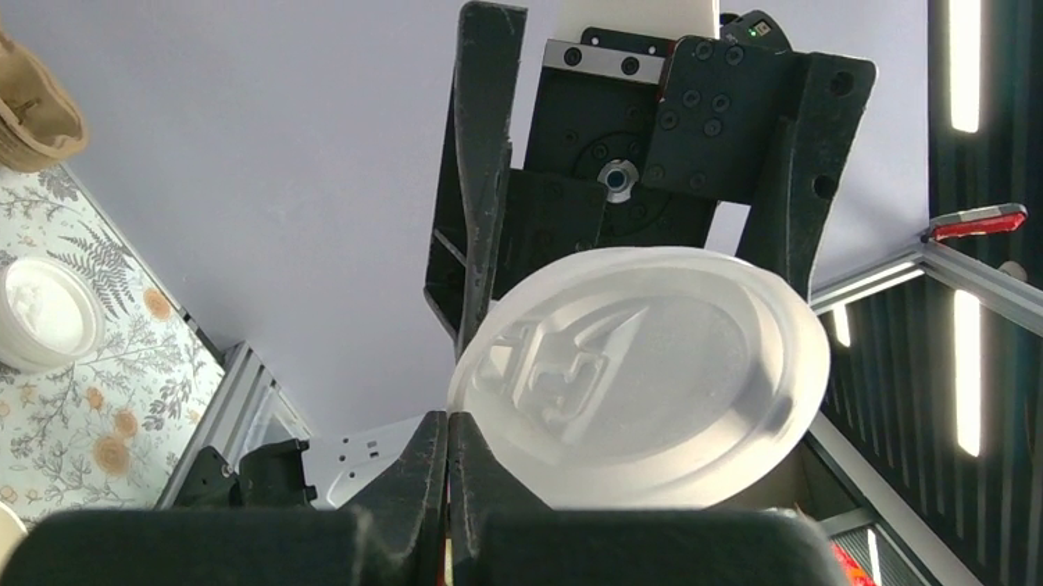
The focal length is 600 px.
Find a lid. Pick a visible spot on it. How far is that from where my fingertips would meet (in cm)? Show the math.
Where the fingertips would meet: pixel (451, 415), depth ≈ 14.9 cm
Lid: pixel (642, 374), depth ≈ 15.9 cm
Ahead = object depth − fingertip depth = 15.9 − 14.9 = 1.0 cm
Right of the fingertips ≈ 5.1 cm
Down from the fingertips ≈ -1.0 cm
Straight-line distance = √(ahead² + right² + down²) = √(1.0² + 5.1² + (-1.0)²) = 5.3 cm
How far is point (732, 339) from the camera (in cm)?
15.1
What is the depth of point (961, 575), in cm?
330.0
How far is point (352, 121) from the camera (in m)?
0.71
